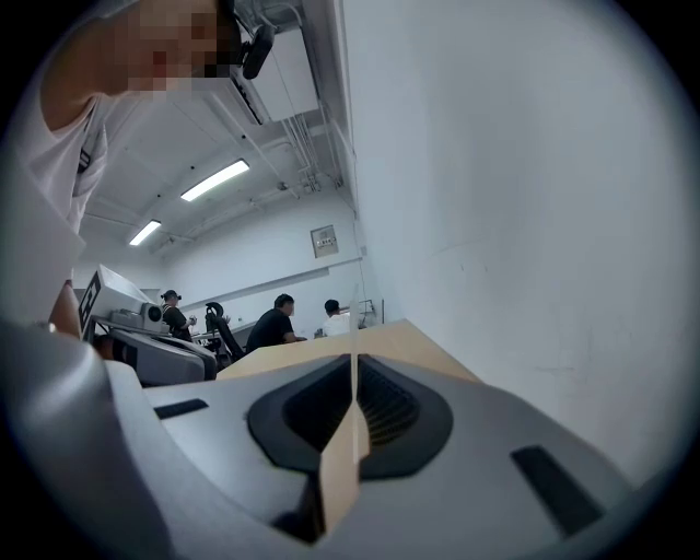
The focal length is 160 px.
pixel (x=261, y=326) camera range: 60.7 inches
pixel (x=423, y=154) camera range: 12.5 inches
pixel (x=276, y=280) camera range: 119.5 inches
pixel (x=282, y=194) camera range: 110.9 inches
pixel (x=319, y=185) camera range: 111.4 inches
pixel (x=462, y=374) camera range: 13.5 inches
